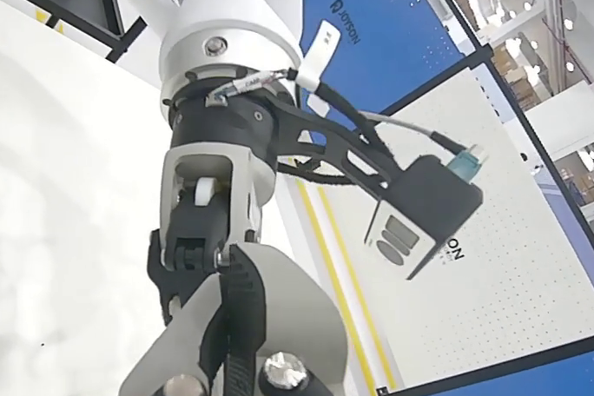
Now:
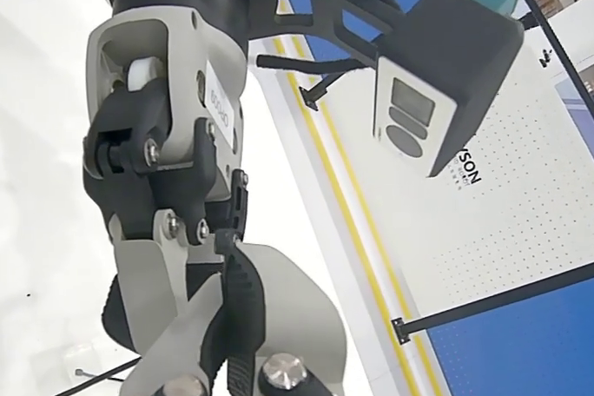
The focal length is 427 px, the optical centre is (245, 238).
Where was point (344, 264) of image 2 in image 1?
hidden
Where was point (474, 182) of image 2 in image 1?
[457, 258]
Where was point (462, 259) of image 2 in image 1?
[446, 331]
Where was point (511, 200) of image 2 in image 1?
[493, 276]
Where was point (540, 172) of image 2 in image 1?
[520, 252]
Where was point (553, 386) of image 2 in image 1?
out of view
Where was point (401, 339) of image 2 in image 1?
out of view
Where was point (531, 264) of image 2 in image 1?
[512, 340]
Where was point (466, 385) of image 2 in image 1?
out of view
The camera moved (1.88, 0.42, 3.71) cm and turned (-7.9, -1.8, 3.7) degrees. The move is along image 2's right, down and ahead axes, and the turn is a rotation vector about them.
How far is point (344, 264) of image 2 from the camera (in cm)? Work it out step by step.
Match in image 1: hidden, so can't triangulate
Estimated depth ≈ 166.5 cm
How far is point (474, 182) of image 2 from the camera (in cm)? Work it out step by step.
Match in image 1: (457, 258)
Lens distortion: small
With the camera's turn undone = (457, 258) rotated by (7.9, 1.8, -3.7) degrees = (474, 184)
Shift in y = 184 − 182 = 2 px, too small to triangulate
Estimated depth ≈ 150.2 cm
